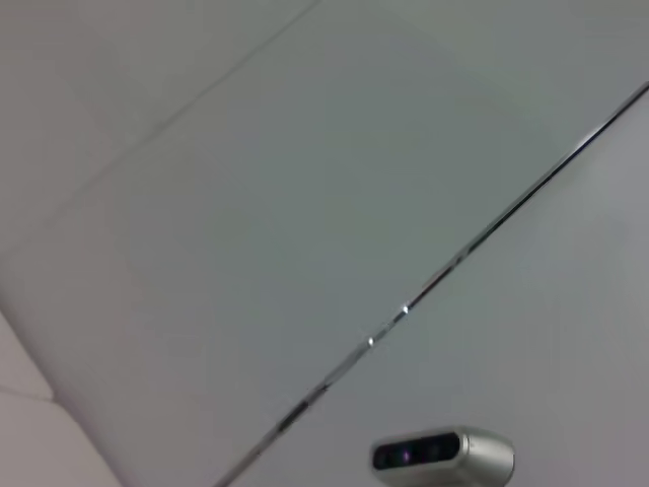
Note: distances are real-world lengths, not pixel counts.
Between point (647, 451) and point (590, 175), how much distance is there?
0.945ft

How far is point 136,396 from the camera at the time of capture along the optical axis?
67.9cm

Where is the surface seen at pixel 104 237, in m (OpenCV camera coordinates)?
(-0.254, -0.012, 0.743)

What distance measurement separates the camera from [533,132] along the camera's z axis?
2.312ft

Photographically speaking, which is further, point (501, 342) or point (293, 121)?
point (293, 121)

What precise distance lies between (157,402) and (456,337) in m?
0.329

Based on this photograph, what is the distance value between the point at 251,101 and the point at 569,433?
51.6 centimetres

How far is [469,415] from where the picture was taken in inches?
24.63

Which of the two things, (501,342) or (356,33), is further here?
(356,33)

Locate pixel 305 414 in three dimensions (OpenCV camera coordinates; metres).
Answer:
(-0.012, 0.175, 0.649)

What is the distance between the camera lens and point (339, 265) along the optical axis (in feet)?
2.268

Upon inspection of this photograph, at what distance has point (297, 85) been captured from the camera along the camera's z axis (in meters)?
0.770

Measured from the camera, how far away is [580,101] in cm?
70.8

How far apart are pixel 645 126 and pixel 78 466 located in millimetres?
687

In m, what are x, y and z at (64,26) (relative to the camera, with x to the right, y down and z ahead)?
(-0.344, -0.301, 0.849)

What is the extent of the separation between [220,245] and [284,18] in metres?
0.313

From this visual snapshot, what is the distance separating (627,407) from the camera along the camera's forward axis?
1.986 feet

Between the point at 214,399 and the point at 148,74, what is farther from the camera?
the point at 148,74

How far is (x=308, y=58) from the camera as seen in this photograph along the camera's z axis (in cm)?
78.0

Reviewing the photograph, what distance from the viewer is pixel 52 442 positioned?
0.585 meters

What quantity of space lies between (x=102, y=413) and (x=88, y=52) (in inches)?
18.56
